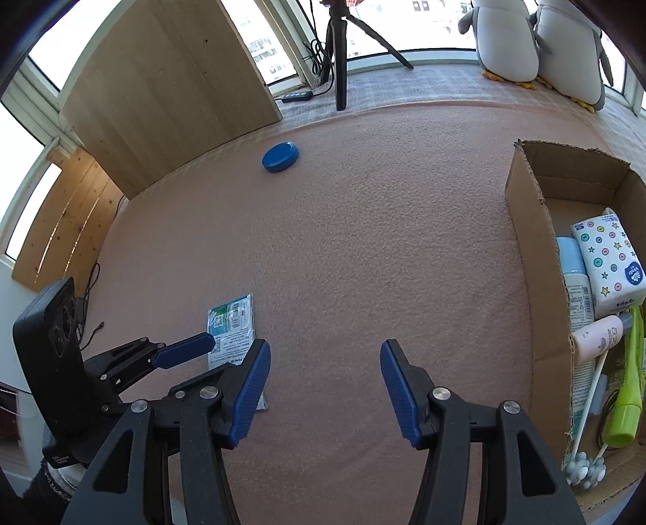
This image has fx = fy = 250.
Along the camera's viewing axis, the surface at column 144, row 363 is 0.159 metres out.
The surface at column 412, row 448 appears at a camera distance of 0.137 metres.
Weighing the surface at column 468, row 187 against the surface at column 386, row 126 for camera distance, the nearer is the surface at column 468, row 187.
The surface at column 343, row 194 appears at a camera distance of 0.242 metres.
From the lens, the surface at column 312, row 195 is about 0.257 metres away.
